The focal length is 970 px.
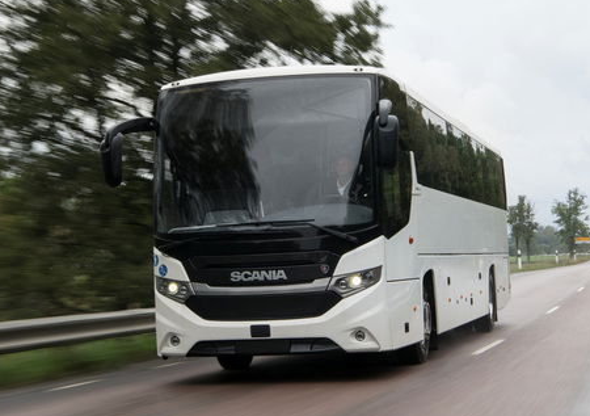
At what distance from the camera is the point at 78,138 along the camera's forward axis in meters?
18.0

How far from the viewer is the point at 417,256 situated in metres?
11.4

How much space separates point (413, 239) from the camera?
36.9 ft

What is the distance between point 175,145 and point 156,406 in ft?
10.4

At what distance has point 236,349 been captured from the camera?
9.99 metres

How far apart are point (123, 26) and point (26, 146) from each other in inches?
113

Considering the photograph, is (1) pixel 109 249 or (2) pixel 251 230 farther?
(1) pixel 109 249

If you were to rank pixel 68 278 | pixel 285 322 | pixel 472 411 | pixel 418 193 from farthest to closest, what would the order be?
pixel 68 278
pixel 418 193
pixel 285 322
pixel 472 411

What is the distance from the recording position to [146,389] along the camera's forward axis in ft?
33.2

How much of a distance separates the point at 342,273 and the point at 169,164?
231 centimetres

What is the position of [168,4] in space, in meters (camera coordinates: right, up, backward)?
(-2.31, 3.70, -17.70)

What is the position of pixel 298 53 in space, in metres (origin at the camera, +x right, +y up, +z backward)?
(0.07, 3.23, -20.38)

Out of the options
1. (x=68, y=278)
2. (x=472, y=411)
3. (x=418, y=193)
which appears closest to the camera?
(x=472, y=411)

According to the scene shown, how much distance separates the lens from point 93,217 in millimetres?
17744

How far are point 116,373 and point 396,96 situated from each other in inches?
191

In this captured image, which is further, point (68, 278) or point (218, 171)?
point (68, 278)

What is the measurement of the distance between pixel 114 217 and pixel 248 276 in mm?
8375

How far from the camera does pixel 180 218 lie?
10.4 meters

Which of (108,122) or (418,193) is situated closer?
(418,193)

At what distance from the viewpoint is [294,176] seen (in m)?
10.2

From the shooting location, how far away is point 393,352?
11867mm

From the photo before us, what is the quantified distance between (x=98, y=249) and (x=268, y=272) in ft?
27.5

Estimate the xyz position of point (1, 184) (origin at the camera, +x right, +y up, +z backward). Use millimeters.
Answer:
(-5474, 441, -17978)
